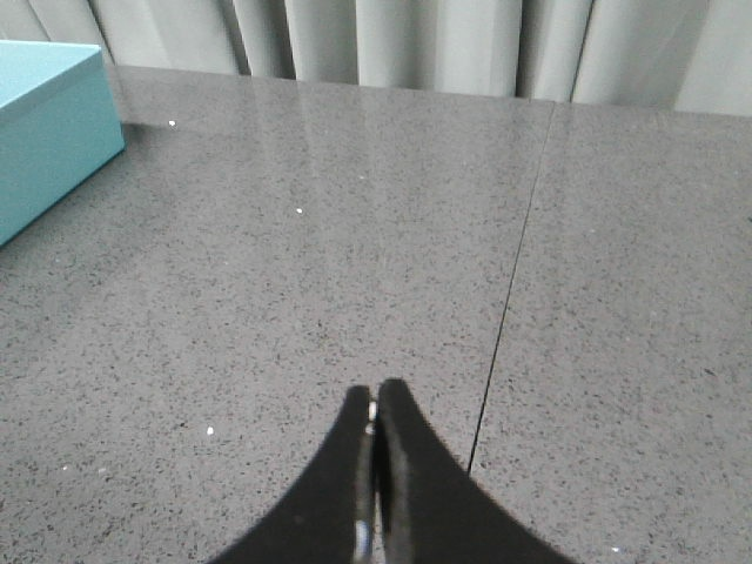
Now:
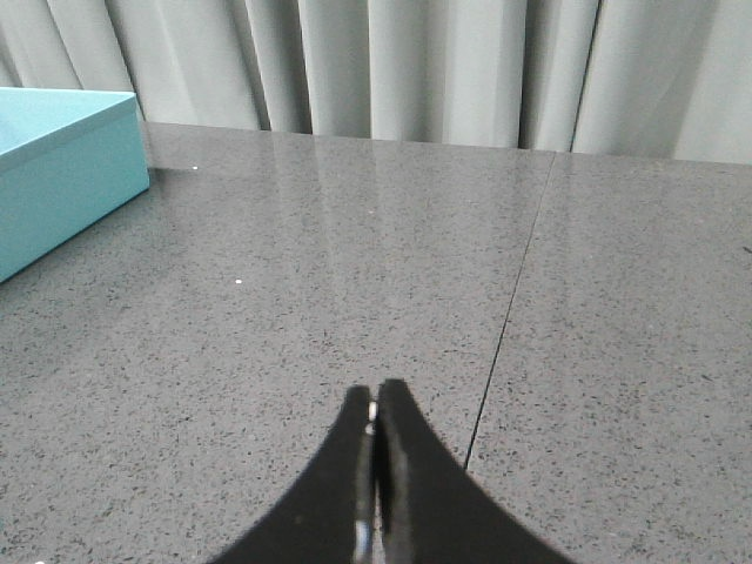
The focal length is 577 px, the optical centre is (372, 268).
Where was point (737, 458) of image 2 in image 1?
[739, 464]
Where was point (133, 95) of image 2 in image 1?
[100, 46]
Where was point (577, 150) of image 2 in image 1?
[578, 100]
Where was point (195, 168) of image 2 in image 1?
[172, 123]
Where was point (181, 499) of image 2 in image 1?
[181, 517]
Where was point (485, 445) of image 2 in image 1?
[487, 452]
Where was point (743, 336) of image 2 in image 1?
[746, 323]
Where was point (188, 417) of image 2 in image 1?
[183, 423]
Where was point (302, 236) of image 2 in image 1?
[291, 207]
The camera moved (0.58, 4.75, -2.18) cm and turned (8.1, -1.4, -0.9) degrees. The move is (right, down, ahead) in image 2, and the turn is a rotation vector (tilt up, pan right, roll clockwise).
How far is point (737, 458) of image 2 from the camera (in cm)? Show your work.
In image 1: (739, 464)
Lens distortion: small
Corrected for the turn = (739, 464) rotated by (-8.1, 1.4, 0.9) degrees = (779, 571)
Disparity in y = 571 - 458 = 113 px
Pixels from centre = 571 - 268 = 303 px
Depth = (focal length * move down - pixels from centre * move ahead) / disparity = (577 * 4.75 - 303 * (-2.18)) / 113 = (2740.75 - (-660.54)) / 113 = 3401.29 / 113 = 30.1 cm
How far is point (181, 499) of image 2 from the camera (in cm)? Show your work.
In image 1: (181, 517)
Lens distortion: small
Corrected for the turn = (181, 517) rotated by (-8.1, 1.4, 0.9) degrees = (178, 615)
Disparity in y = 615 - 499 = 116 px
Pixels from centre = 615 - 268 = 347 px
Depth = (focal length * move down - pixels from centre * move ahead) / disparity = (577 * 4.75 - 347 * (-2.18)) / 116 = (2740.75 - (-756.46)) / 116 = 3497.21 / 116 = 30.1 cm
